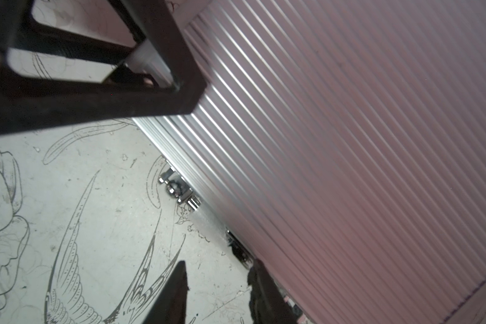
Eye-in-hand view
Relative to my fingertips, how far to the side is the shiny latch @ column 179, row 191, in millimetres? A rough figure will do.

31 mm to the left

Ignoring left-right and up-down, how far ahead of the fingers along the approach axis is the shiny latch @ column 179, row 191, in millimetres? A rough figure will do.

67 mm

